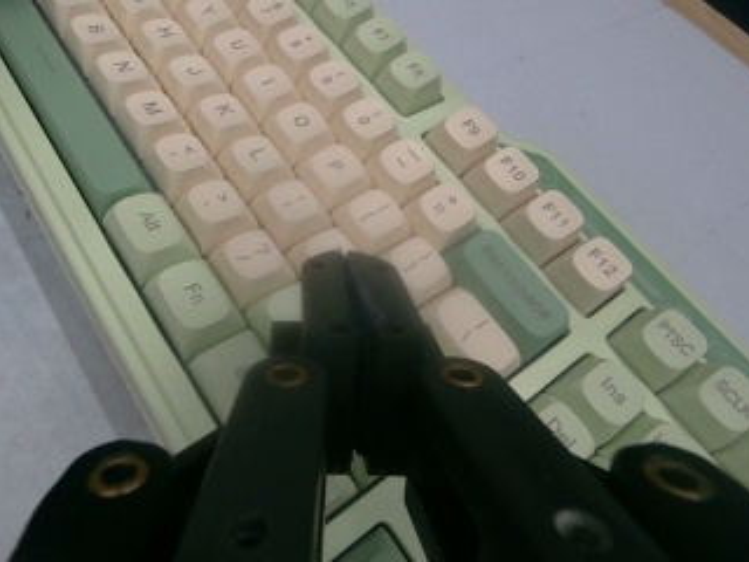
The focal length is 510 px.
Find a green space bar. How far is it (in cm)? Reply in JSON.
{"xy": [106, 172], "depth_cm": 13.6}
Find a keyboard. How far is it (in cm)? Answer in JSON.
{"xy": [237, 136], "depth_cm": 15.0}
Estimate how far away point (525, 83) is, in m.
0.248
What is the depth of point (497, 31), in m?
0.265
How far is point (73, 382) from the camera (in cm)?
13.5
